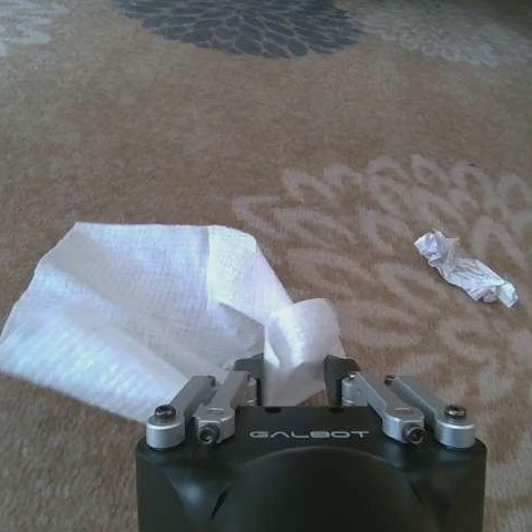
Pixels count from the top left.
From end to end, how long is the tiny white scrap?
Answer:
That's around 77 millimetres.
How far away from the viewer does the crumpled white paper sit?
Answer:
234 millimetres, roughly.
